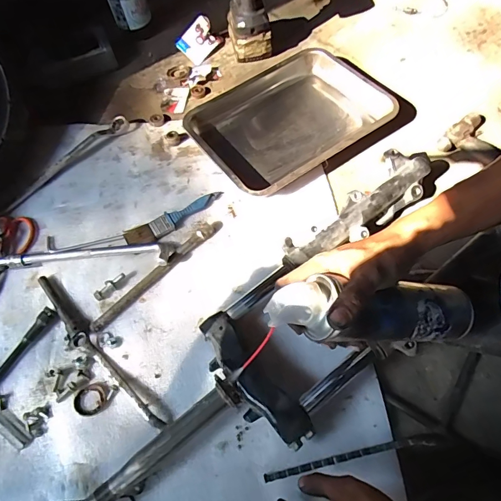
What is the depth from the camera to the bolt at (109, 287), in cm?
63.9
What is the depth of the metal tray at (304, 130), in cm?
76.9
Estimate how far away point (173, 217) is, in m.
0.691
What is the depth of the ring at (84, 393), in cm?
57.0
